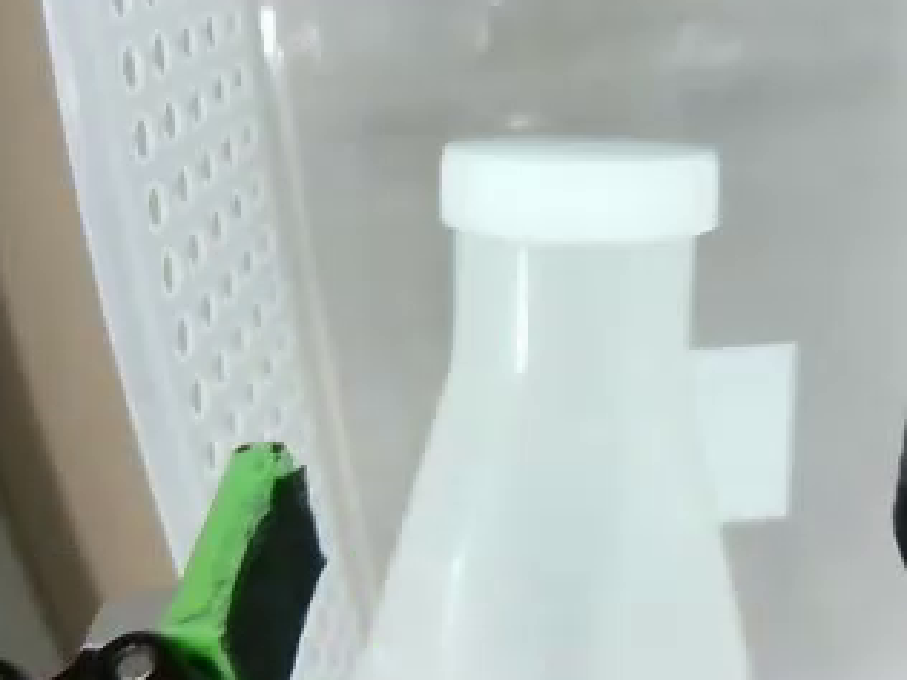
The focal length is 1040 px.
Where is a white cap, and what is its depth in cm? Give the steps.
Pixel: (506, 187)
Endpoints: (443, 190), (716, 190)
Size in pixels = 716 - 443 = 273 px
Real size ≈ 4.8 cm
Distance from the camera = focal length · real size / size in pixels = 1040 · 4.8 / 273 = 18.3 cm
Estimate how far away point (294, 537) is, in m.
0.120
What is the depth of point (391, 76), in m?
0.219
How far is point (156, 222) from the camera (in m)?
0.166
